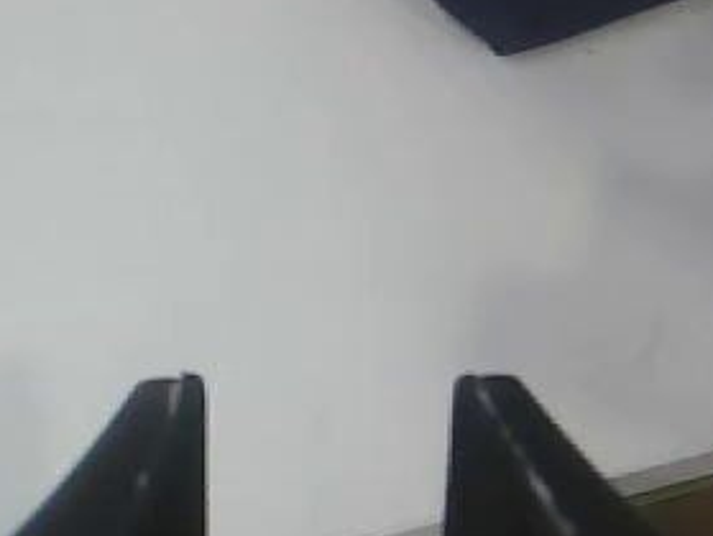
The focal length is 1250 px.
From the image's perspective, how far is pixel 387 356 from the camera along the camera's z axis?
36.7 cm

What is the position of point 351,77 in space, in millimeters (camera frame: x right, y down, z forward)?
(-2, -64, 420)

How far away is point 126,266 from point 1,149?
0.067 metres

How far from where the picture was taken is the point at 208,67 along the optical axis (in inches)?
16.83

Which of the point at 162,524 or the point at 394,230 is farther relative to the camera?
the point at 394,230

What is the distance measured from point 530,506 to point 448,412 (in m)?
0.264

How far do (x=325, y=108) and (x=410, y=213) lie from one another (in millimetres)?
50

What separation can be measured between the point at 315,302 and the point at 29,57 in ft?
0.478

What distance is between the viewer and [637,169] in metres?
0.393

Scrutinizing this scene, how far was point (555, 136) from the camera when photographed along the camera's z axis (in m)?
0.401

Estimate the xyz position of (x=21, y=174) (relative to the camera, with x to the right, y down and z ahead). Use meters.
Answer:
(-0.110, -0.031, 0.409)

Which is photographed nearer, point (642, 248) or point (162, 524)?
point (162, 524)

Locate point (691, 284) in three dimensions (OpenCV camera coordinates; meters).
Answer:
(0.097, 0.004, 0.372)

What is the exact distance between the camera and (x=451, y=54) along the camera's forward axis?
16.59 inches

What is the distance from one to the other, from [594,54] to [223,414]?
0.561 ft

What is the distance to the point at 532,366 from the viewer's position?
1.188 ft

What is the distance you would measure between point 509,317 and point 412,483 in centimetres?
5.7

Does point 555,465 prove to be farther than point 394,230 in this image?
No

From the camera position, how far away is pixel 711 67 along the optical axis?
410mm

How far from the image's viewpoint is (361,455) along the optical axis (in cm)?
35.2

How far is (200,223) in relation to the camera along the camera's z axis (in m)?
0.395
